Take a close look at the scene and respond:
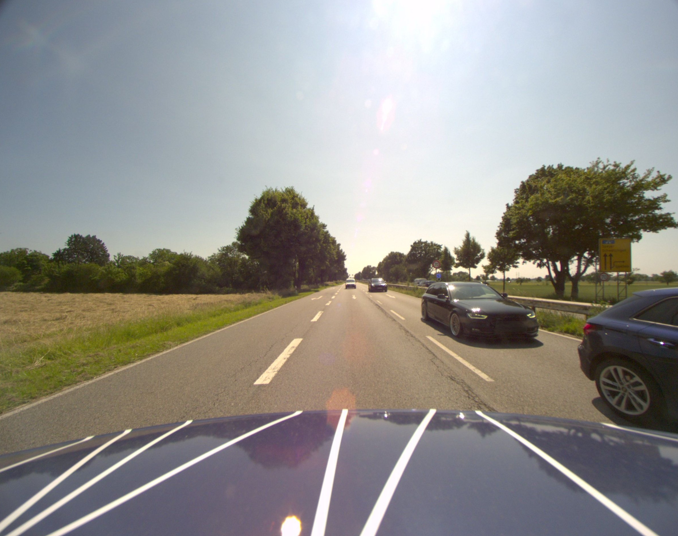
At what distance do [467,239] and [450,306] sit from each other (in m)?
44.5

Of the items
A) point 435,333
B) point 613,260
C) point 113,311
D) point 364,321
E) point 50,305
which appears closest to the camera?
point 435,333

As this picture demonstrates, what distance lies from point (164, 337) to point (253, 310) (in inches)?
268

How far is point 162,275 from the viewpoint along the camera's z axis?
176 ft

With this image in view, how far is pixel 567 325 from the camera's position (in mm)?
6961

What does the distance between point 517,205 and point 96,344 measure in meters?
30.7

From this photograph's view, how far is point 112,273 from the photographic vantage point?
182 feet

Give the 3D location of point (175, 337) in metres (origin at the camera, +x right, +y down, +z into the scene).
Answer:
(-5.12, 2.18, 8.19)

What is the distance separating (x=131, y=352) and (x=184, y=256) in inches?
2090

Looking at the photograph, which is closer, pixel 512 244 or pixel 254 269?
pixel 512 244

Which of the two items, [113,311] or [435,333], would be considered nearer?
[435,333]

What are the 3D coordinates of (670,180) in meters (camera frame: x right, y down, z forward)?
(23.21, -6.12, 17.84)

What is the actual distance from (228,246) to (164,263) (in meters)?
14.8

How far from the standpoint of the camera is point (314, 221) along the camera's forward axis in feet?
101

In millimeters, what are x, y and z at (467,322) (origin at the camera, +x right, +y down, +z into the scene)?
(3090, 1303, 6084)

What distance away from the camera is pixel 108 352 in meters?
6.85

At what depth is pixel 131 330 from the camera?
8.27m

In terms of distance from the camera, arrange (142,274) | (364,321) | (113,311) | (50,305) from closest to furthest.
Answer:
(364,321) < (113,311) < (50,305) < (142,274)

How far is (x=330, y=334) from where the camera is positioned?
25.8 ft

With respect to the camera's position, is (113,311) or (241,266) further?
(241,266)

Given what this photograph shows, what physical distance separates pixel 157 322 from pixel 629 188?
29.0m

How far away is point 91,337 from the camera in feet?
26.3

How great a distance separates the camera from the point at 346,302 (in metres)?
18.5
